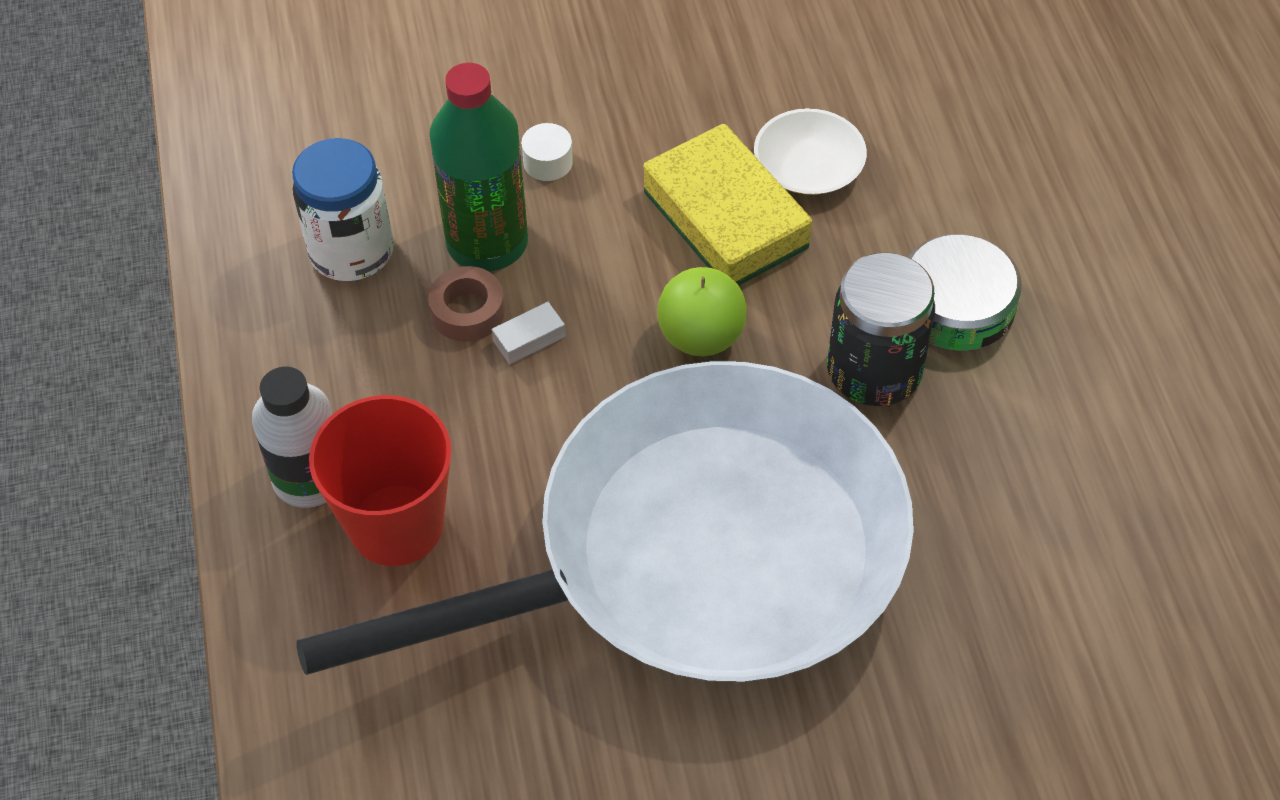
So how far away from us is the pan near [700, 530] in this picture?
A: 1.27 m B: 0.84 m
A

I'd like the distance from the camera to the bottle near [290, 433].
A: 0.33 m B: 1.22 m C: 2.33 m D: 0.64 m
B

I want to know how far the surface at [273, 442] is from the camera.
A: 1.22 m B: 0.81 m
A

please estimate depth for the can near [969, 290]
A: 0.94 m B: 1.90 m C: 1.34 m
C

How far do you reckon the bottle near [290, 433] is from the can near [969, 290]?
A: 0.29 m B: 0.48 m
B

